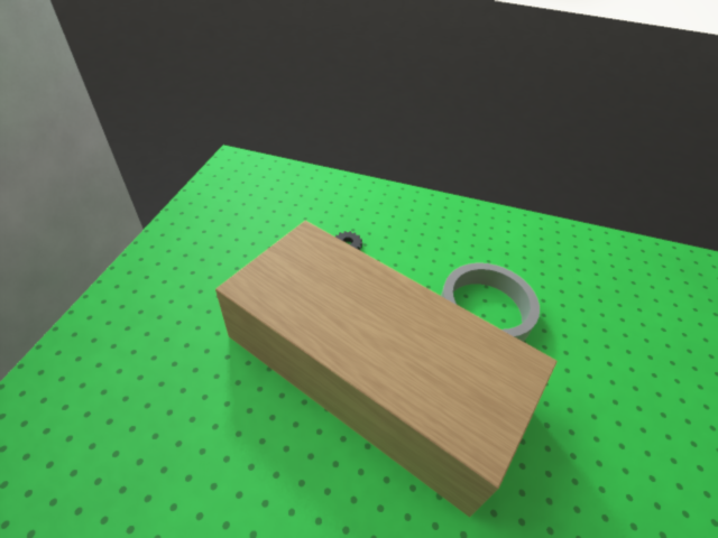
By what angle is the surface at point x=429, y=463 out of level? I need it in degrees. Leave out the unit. 90
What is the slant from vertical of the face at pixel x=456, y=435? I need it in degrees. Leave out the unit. 90
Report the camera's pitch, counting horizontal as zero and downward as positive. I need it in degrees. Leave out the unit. 47
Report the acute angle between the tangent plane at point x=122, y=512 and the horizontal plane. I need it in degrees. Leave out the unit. 0
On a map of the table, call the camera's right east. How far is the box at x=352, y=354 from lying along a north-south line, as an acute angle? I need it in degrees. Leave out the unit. 58
